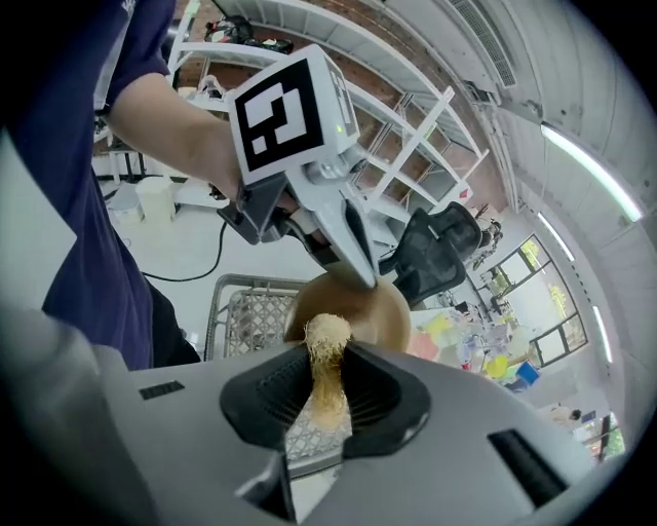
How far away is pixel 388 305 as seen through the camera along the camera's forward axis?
0.453 ft

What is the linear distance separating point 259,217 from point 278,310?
0.389 m

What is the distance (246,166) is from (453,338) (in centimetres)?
73.6

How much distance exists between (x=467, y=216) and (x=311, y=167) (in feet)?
2.538

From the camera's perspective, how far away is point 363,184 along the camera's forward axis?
1.688 metres

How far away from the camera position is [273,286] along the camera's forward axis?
17.83 inches

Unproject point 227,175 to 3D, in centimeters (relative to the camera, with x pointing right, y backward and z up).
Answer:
(-8.6, -10.3, 7.0)

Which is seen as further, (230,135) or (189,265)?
(189,265)

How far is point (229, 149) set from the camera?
0.091m

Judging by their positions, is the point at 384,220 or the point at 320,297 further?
the point at 384,220

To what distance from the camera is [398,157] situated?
1.065 metres

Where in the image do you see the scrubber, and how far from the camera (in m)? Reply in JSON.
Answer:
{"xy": [329, 354], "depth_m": 0.086}

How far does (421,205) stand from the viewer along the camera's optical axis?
177.6cm

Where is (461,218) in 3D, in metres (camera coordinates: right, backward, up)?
(0.576, -0.560, 0.188)

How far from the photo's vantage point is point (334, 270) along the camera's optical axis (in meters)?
0.132

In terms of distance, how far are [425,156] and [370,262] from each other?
213.8 cm

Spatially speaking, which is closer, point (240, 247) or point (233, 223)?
point (233, 223)

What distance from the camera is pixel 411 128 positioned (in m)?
0.895
